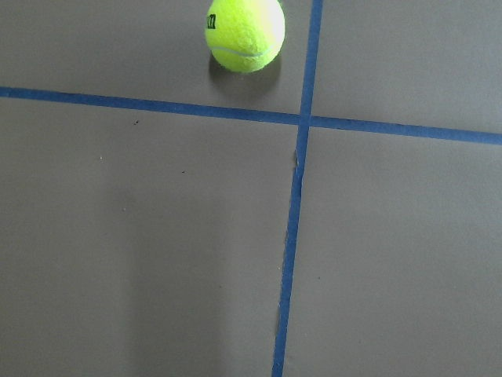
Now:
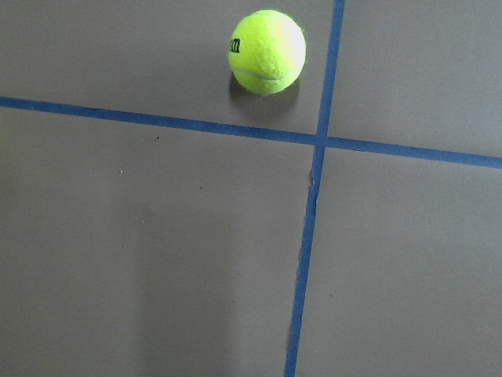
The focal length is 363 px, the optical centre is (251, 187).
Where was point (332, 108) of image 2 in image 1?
[315, 86]
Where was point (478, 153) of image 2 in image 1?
[466, 128]
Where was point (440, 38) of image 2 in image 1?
[424, 11]
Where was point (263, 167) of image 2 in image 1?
[246, 149]
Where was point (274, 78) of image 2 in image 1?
[253, 54]
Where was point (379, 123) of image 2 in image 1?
[363, 100]
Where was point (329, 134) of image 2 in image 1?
[312, 113]
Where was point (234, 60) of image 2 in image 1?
[211, 37]
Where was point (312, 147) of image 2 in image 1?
[296, 127]
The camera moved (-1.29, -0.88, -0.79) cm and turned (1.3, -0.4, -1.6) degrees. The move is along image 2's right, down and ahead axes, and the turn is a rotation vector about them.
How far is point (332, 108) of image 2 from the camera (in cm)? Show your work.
In image 1: (315, 86)
Lens distortion: small
Corrected for the turn = (315, 86) rotated by (-1.3, 0.4, 1.6) degrees = (320, 97)
Disparity in x = 320 − 332 = -12 px
Pixels from centre = 320 − 251 = 69 px
Depth = (focal length × move right − pixels from centre × move ahead) / disparity = (363 × (-1.29) − 69 × (-0.79)) / (-12) = (-468.27 − (-54.51)) / (-12) = -413.76 / (-12) = 34.5 cm
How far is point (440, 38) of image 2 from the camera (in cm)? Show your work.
In image 1: (424, 11)
Lens distortion: small
Corrected for the turn = (424, 11) rotated by (-1.3, 0.4, 1.6) degrees = (430, 25)
Disparity in y = 25 − 38 = -13 px
Pixels from centre = 25 − 187 = -162 px
Depth = (focal length × move down − pixels from centre × move ahead) / disparity = (363 × (-0.88) − (-162) × (-0.79)) / (-13) = (-319.44 − 127.98) / (-13) = -447.42 / (-13) = 34.4 cm
